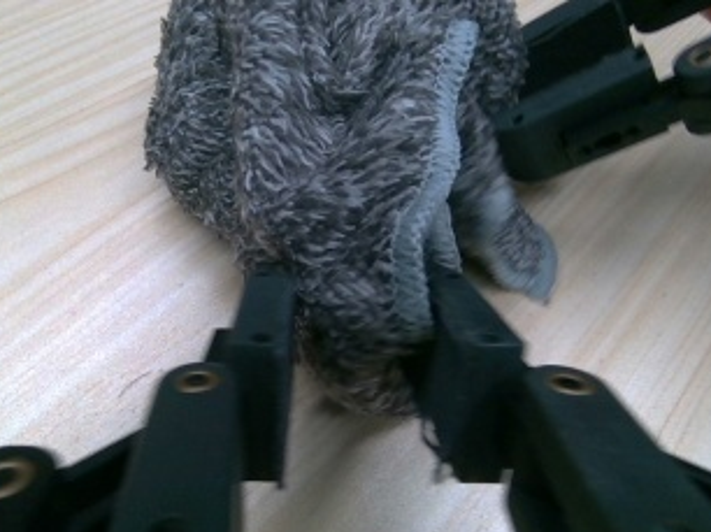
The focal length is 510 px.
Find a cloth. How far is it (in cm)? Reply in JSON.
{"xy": [340, 175], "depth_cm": 9.0}
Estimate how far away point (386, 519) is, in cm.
11.3
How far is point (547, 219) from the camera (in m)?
0.164
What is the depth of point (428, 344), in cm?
8.8
